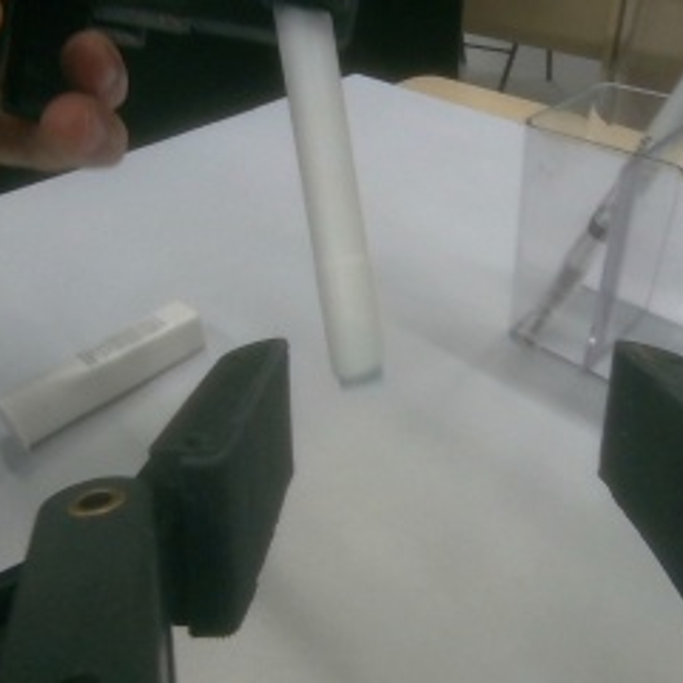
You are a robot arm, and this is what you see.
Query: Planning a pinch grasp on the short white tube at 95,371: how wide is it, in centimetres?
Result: 2.3 centimetres
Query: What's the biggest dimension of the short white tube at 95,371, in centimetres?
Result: 8.9 centimetres
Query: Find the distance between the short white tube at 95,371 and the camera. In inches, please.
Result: 10.1 inches
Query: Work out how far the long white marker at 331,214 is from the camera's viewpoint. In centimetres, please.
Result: 13.7 centimetres
